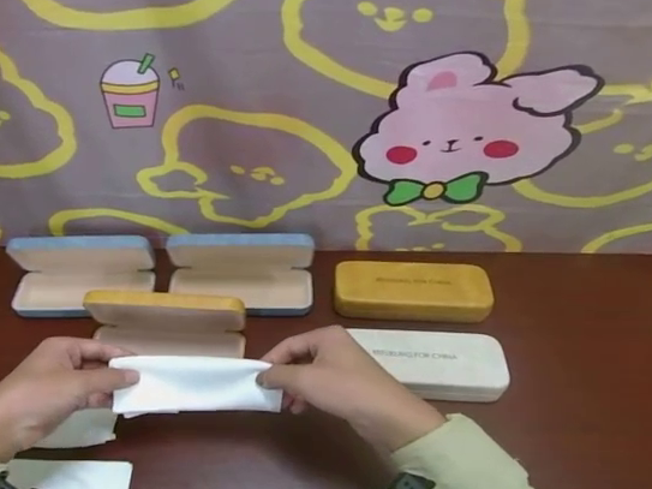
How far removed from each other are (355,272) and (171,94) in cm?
27.8

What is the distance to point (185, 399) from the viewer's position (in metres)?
0.46

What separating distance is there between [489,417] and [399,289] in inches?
6.22

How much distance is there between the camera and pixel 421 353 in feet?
1.83

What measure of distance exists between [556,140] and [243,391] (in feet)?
1.24

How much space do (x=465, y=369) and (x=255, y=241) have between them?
244mm

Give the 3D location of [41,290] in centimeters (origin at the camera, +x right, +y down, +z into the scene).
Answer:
(-32.5, 5.7, 60.2)

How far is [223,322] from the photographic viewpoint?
0.58 meters

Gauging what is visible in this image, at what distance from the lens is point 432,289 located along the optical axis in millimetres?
619

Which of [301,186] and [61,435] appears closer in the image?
[61,435]

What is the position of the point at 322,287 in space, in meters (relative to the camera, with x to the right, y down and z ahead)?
(-0.006, 0.057, 0.685)

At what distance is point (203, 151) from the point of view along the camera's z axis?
23.04 inches

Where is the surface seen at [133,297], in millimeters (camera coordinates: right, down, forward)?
(-186, 57, 526)

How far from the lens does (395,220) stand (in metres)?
0.68

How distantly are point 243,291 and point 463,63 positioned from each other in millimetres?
345

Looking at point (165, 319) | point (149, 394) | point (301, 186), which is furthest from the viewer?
point (301, 186)

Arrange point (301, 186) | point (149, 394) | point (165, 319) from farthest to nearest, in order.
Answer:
point (301, 186), point (165, 319), point (149, 394)

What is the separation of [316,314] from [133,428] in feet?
0.79

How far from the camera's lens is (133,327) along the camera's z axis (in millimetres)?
569

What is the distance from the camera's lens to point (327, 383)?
0.42 m

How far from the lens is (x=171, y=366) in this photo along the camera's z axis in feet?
1.52

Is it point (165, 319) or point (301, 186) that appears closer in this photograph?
point (165, 319)
